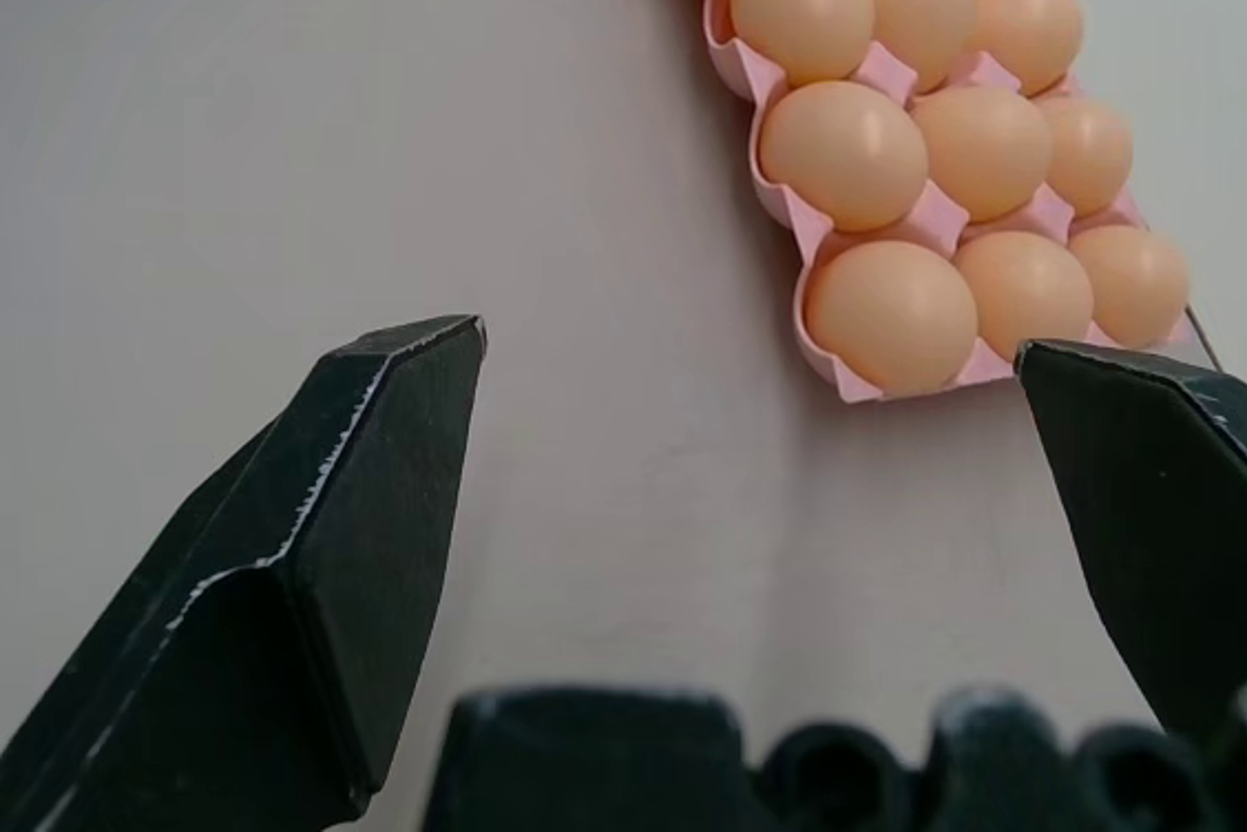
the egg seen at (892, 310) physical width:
4.0 cm
